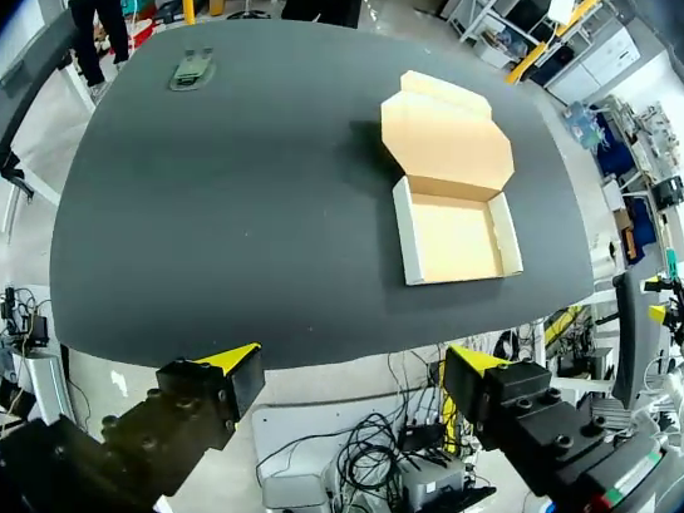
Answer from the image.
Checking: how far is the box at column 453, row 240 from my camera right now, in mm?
~374 millimeters.

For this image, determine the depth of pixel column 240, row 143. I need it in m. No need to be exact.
~0.33 meters.

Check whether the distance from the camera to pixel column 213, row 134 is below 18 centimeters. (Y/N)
N.

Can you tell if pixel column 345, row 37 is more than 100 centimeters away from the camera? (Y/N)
N.

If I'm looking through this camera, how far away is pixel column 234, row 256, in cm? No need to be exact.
~30 centimeters.

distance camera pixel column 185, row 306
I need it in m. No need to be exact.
~0.27 meters.

